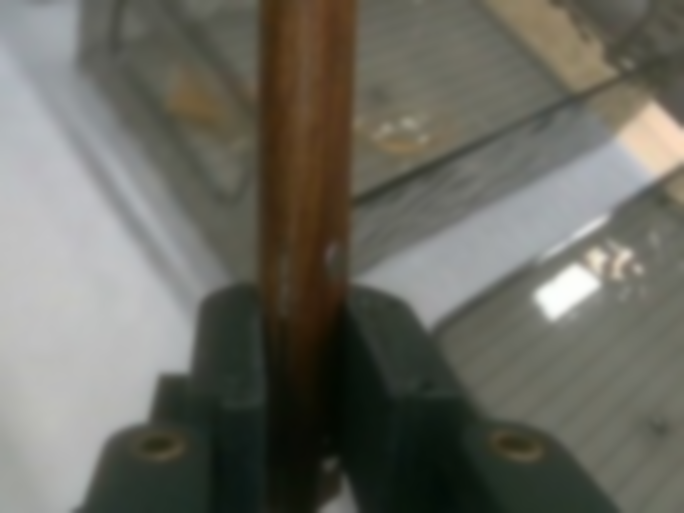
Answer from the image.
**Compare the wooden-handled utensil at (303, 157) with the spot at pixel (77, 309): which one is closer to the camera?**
the wooden-handled utensil at (303, 157)

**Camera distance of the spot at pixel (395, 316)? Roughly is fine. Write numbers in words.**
four inches

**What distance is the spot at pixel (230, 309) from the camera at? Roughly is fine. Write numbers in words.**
four inches

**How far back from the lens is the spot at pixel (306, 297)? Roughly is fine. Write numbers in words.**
four inches

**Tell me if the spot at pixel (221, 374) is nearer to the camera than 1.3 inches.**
no

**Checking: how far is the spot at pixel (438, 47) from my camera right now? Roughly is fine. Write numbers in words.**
fifteen inches

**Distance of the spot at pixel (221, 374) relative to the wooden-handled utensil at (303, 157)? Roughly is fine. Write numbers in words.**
one inch

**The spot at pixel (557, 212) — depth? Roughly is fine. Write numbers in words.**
fourteen inches

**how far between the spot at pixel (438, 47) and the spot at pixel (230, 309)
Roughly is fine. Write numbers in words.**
thirteen inches

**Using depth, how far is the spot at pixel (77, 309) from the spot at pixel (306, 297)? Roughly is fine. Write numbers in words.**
six inches

